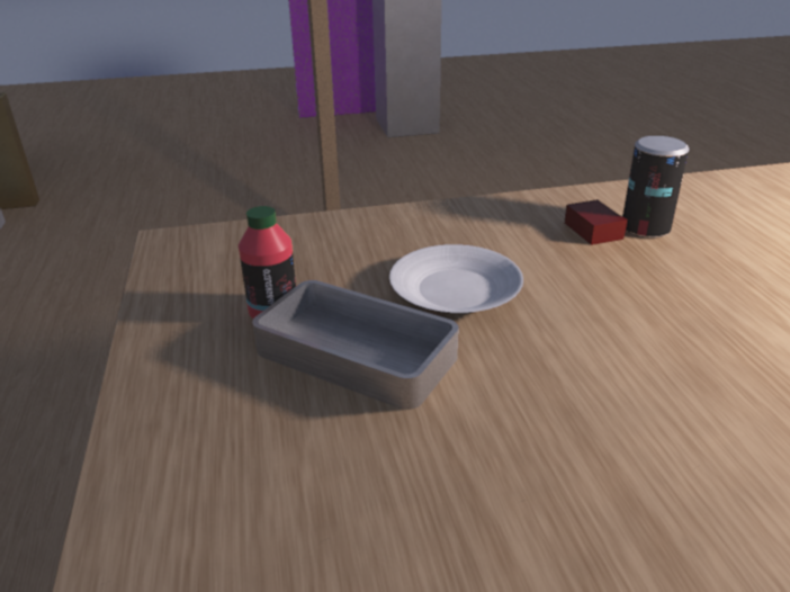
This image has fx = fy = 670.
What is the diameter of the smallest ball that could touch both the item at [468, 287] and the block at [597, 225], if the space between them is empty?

13.9cm.

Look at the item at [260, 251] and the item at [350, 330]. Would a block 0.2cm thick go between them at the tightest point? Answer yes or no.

Yes.

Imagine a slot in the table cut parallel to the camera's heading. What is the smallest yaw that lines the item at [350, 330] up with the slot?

60 deg.

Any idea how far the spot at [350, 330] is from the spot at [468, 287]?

15.9cm.

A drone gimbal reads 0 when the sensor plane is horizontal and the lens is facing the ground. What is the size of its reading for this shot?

58 deg.

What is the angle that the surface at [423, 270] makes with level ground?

27 deg.

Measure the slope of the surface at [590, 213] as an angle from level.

1 deg.

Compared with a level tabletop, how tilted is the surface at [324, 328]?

0 deg.

